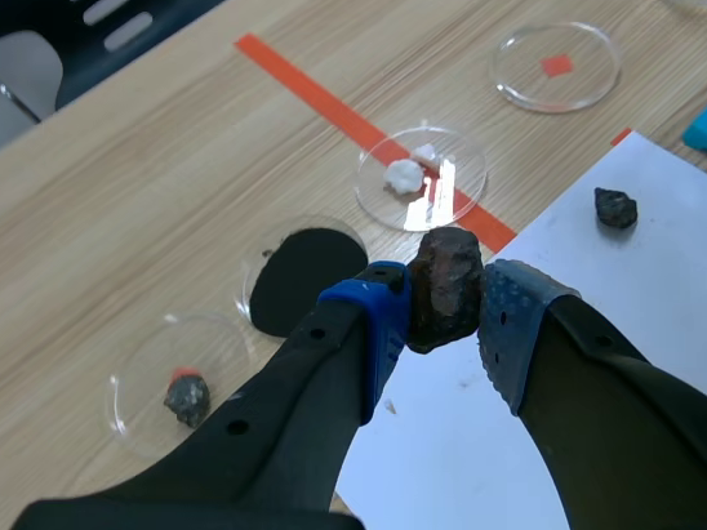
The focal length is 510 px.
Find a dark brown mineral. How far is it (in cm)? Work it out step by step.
Position in the image: (448, 266)
Opposite edges: (444, 344), (446, 228)
Size in the image = sqrt((446 - 444)^2 + (344 - 228)^2) = 116 px
Actual size ≈ 3.2 cm
Distance = focal length * actual size / size in the image = 510 * 3.2 / 116 = 14.1 cm
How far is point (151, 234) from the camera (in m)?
0.365
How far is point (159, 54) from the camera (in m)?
0.458
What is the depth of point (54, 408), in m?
0.314
